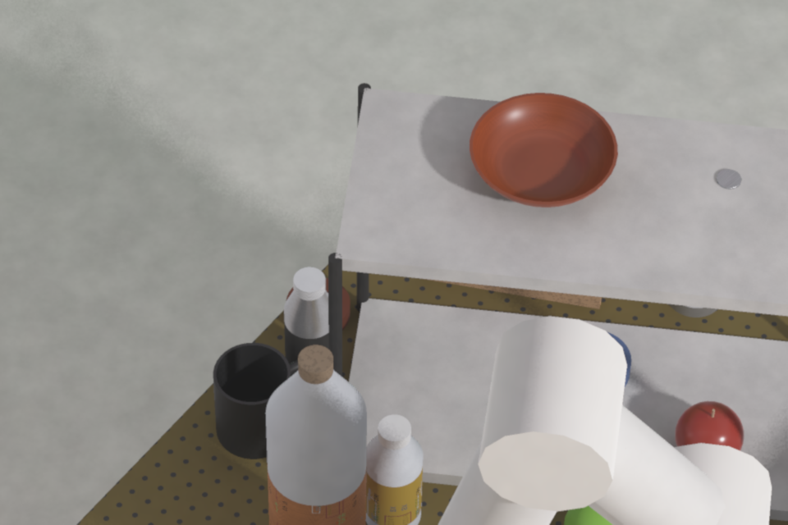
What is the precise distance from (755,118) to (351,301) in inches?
46.07

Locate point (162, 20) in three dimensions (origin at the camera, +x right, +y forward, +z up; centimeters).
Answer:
(-31.8, 407.7, 33.2)

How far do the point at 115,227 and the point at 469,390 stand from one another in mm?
1078

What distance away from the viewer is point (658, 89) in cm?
400.9

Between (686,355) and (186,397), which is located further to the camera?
(186,397)

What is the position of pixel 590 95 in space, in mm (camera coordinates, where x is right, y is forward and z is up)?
(265, 4001, 225)

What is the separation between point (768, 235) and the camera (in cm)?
260.0

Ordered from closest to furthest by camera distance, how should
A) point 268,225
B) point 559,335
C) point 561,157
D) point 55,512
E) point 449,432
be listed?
point 559,335
point 561,157
point 449,432
point 55,512
point 268,225

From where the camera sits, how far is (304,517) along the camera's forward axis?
8.637 feet

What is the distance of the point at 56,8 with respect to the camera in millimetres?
4089

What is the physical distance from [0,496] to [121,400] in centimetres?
19.9

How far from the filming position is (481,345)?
9.534 feet

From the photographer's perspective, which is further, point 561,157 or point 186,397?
point 186,397

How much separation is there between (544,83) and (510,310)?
1101 millimetres

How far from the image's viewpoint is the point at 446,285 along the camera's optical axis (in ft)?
9.757

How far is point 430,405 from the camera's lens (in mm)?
2859

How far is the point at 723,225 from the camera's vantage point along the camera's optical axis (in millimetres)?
2606
